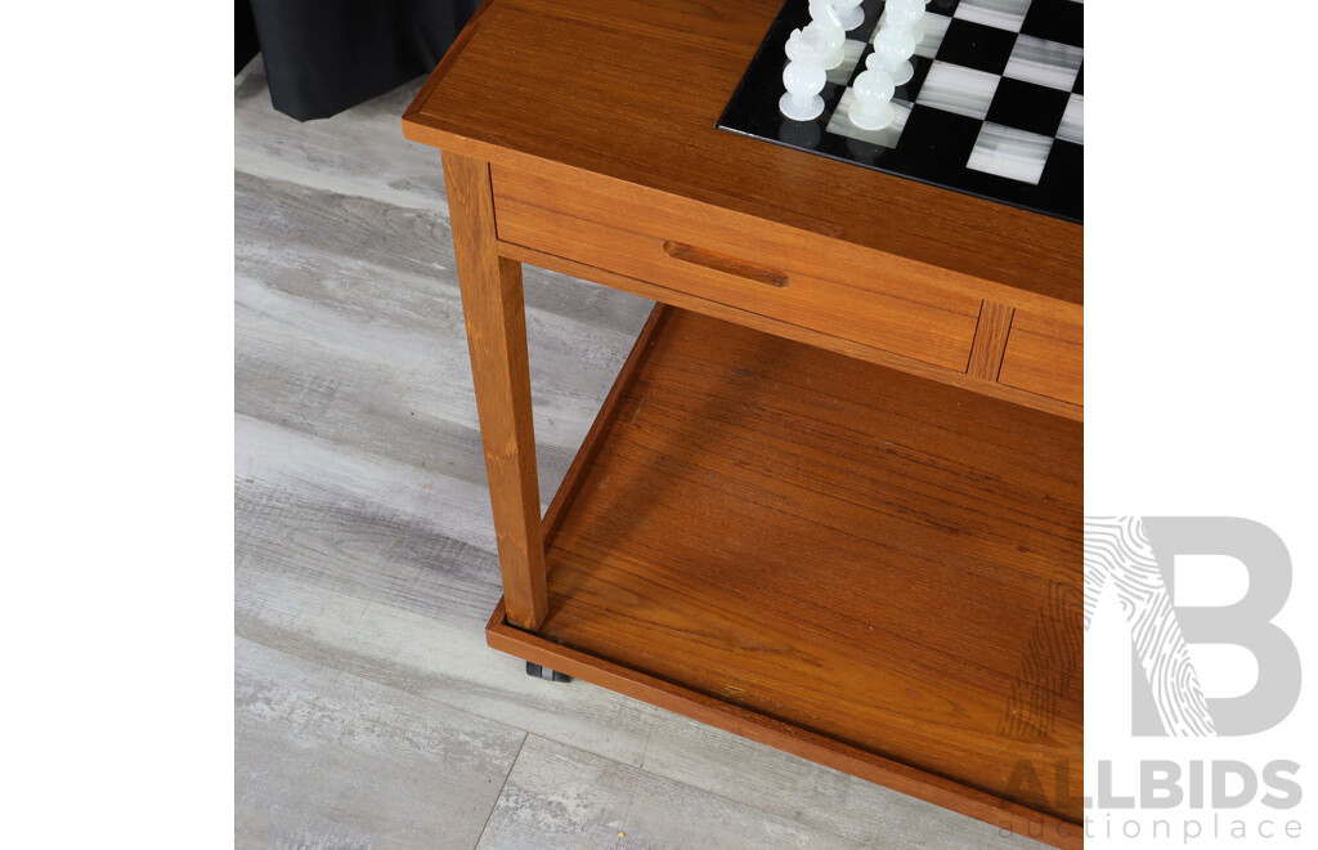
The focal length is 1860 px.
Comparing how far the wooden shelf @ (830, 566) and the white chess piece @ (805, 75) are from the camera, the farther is the wooden shelf.
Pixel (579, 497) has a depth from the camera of 1.39 m.
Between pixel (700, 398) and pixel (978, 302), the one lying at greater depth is pixel (700, 398).
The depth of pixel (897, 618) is 1.32 m.
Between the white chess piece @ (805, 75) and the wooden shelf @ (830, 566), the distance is 0.46 m.
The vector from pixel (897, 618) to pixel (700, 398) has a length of 0.24 m.
